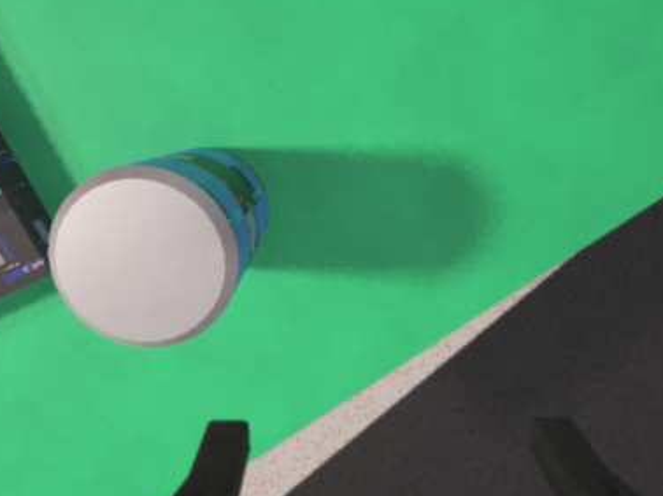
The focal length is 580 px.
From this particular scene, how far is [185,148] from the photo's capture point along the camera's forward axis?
1.023ft

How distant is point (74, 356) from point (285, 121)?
0.183 metres

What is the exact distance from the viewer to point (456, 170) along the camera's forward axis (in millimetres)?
316

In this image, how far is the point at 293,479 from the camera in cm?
35.9

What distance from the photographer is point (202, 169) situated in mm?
228

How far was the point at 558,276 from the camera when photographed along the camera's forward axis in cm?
121.7

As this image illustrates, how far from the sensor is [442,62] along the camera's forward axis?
303mm

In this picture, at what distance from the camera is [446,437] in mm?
1299

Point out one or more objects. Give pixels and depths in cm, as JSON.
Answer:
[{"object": "can", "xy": [158, 244], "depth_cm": 19.9}]

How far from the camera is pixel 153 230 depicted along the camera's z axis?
7.78 inches

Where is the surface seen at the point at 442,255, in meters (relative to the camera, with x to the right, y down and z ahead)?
(0.063, 0.004, 0.326)

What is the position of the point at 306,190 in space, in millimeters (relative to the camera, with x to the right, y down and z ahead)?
(-14, -32, 317)
